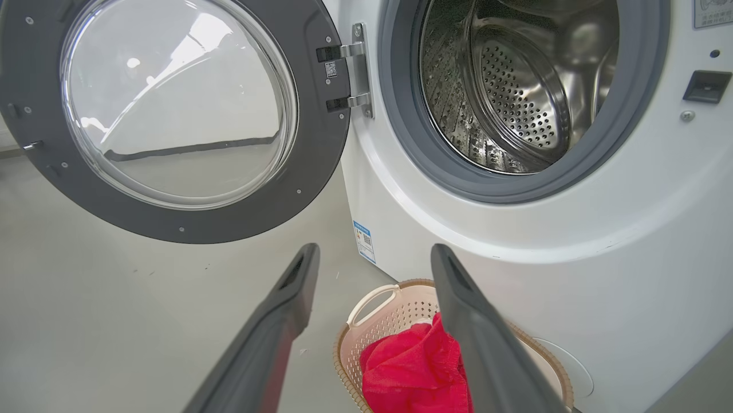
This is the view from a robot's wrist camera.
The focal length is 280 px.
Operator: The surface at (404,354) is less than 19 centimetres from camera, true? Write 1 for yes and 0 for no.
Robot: 0
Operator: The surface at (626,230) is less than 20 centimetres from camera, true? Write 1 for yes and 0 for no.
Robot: 0
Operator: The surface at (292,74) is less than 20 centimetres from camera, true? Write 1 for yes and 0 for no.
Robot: 0
